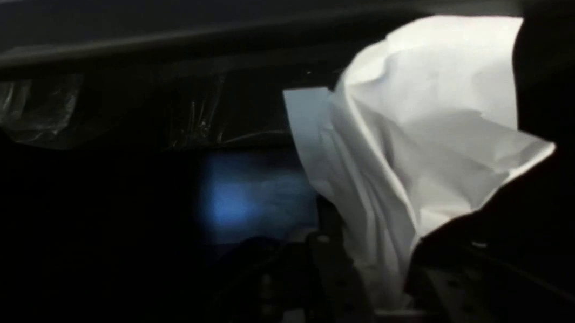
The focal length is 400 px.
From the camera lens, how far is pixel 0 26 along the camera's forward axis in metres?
0.113

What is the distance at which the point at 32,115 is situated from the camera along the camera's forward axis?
274mm

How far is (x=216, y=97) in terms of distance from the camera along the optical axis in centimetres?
49.8

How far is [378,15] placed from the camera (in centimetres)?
10.8

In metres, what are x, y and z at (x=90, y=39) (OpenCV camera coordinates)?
(-0.056, -0.035, 0.111)

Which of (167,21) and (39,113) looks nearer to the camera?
(167,21)

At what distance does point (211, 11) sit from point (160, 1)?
15 millimetres

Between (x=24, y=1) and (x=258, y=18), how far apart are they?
0.070 meters

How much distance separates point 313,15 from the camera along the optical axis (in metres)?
0.107

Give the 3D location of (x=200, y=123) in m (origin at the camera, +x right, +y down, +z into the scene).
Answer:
(-0.112, -0.048, 0.501)

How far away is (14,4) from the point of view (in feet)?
0.370

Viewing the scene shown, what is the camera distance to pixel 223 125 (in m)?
0.503

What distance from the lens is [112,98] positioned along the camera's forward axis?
0.353 meters

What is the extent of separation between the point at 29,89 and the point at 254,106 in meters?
0.275

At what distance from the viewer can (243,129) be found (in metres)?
0.504

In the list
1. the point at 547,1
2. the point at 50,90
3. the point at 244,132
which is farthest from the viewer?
the point at 244,132

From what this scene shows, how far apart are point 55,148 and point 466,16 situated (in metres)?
0.332

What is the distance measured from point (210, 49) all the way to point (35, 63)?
54 mm

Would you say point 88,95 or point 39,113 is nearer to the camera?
point 39,113

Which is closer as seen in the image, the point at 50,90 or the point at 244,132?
the point at 50,90

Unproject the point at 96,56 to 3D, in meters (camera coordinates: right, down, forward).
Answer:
(-0.057, -0.031, 0.115)

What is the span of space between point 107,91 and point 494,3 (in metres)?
0.316

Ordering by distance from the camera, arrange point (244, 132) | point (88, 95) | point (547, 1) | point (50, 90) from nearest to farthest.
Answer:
point (547, 1) → point (50, 90) → point (88, 95) → point (244, 132)
